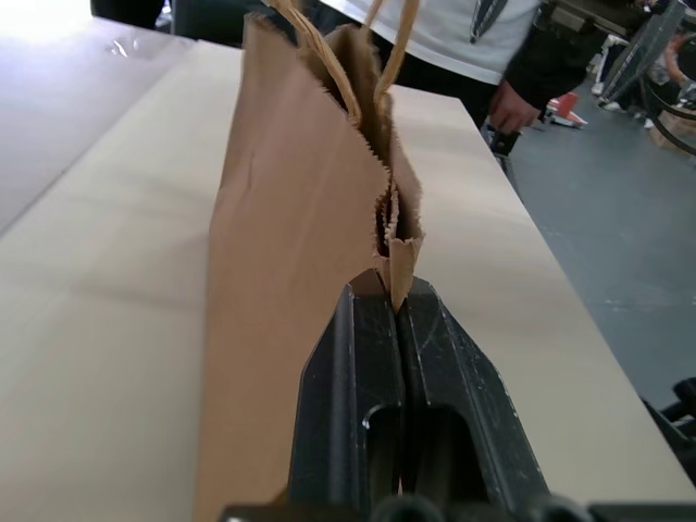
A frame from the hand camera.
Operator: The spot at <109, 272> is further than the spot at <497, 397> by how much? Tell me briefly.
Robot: I'd say 17.4 centimeters.
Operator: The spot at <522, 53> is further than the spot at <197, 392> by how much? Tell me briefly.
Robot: I'd say 58.3 centimeters.
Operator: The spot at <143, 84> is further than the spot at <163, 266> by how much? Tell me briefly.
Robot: I'd say 19.3 centimeters.
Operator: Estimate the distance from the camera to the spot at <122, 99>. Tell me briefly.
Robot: The spot at <122, 99> sits about 40.3 centimeters away.
